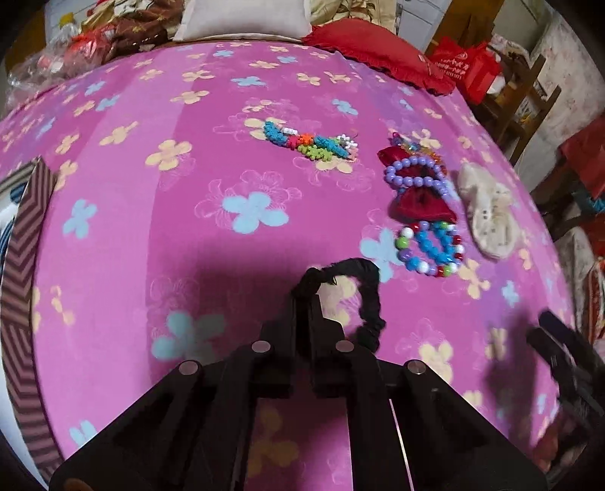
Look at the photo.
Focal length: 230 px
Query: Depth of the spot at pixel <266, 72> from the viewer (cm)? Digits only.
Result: 26.4
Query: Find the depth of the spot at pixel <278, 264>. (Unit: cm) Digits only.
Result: 14.2
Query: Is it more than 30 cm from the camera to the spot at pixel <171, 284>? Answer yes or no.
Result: no
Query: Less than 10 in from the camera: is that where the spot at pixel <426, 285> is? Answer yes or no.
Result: yes
